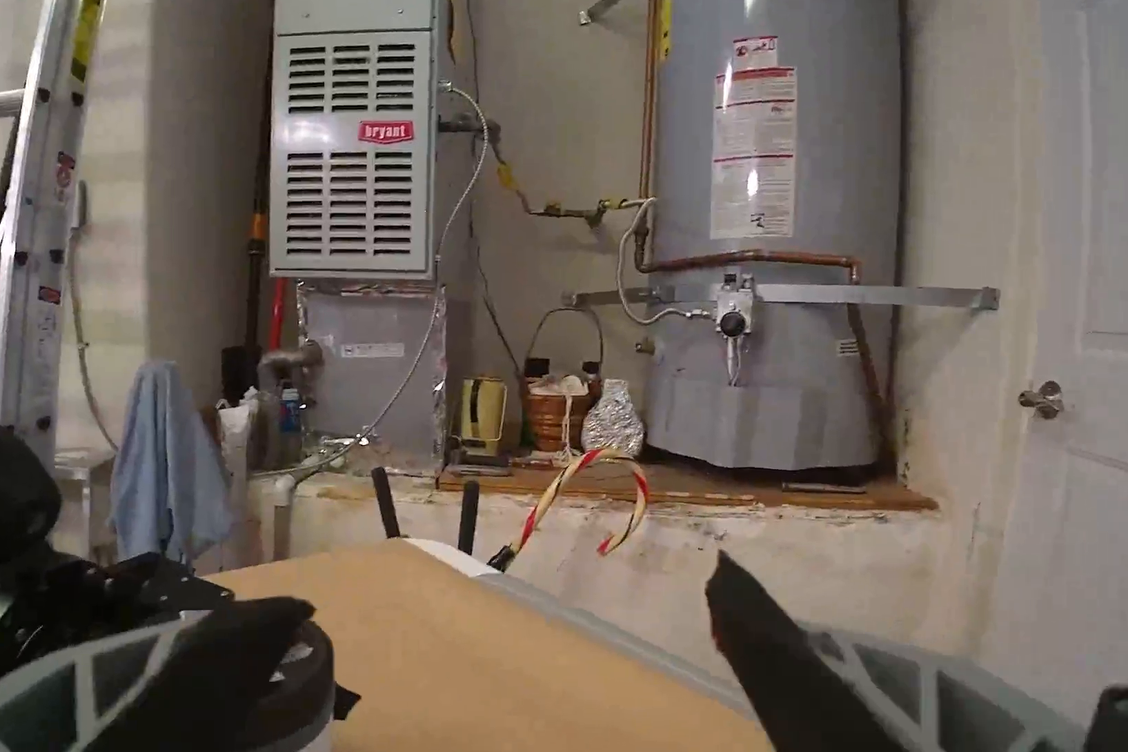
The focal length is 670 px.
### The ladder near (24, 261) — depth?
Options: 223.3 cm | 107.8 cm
107.8 cm

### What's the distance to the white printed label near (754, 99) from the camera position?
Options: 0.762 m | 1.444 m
1.444 m

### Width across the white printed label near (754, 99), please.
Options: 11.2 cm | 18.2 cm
18.2 cm

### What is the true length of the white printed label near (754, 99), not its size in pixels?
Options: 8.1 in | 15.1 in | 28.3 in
15.1 in

